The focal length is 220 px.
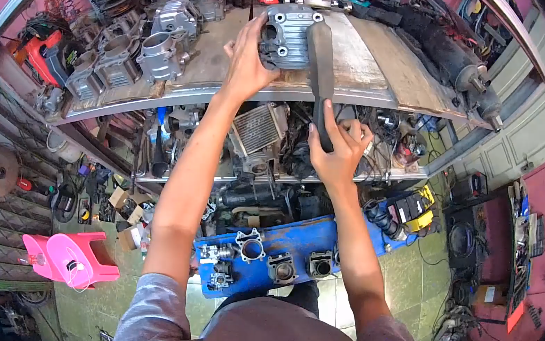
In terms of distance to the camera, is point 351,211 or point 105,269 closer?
point 351,211

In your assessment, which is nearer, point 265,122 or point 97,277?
point 265,122

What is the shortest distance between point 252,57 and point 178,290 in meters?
0.366

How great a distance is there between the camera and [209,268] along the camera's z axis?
0.785 metres

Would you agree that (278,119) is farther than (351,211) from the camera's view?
Yes

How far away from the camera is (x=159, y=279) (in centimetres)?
22.2

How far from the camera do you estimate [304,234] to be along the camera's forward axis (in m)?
0.902

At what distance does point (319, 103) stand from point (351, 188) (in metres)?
0.153

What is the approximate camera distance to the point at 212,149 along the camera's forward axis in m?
0.340

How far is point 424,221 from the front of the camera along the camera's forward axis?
0.799 metres

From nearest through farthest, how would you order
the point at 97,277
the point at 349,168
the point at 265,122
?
1. the point at 349,168
2. the point at 265,122
3. the point at 97,277

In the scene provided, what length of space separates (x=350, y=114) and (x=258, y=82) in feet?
2.261

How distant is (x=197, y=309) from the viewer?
3.596 feet

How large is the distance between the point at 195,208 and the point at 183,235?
0.160ft

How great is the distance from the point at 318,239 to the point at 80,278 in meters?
1.600

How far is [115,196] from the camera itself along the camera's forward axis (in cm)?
119.3

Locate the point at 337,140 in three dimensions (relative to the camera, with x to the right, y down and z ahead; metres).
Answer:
(0.100, -0.046, 0.318)

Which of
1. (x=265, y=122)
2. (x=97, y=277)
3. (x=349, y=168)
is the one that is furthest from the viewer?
(x=97, y=277)

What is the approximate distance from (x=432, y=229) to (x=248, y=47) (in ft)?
3.754

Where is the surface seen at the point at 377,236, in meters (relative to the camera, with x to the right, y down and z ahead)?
(0.494, 0.304, 0.885)

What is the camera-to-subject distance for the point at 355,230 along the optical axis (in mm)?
354

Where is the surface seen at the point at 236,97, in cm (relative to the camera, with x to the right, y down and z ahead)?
(-5.9, -12.4, 34.7)

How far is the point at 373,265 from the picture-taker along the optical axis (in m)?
0.345
